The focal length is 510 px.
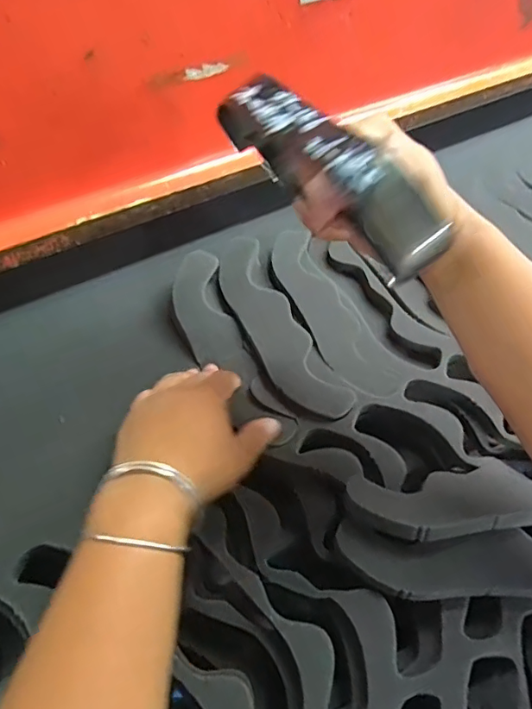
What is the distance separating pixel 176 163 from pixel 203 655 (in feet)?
1.375

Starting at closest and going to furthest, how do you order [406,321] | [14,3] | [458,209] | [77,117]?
[458,209] < [14,3] < [77,117] < [406,321]

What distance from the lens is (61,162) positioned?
0.426 metres

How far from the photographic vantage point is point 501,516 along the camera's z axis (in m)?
0.368

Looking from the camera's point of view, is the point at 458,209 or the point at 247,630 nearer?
the point at 458,209

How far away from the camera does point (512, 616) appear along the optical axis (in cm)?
35.3

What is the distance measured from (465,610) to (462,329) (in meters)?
0.198

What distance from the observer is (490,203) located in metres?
0.614

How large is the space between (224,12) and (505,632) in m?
0.512

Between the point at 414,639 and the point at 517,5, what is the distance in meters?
0.657

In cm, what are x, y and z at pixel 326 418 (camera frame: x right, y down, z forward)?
(5.0, 5.4, 42.5)

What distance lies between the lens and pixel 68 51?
0.373m

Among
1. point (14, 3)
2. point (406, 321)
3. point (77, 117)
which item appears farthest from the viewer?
point (406, 321)

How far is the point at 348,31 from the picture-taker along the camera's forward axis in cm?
47.9

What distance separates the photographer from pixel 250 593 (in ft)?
1.167

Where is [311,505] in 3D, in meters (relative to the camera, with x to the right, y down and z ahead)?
(0.036, 0.119, 0.399)

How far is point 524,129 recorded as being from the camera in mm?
684

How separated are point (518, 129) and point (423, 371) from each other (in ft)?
1.430

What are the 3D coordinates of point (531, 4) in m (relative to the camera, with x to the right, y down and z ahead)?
(0.304, -0.401, 0.574)

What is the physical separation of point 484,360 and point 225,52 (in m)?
0.334

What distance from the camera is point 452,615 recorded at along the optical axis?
1.160 feet

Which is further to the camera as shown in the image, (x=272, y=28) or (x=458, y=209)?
(x=272, y=28)
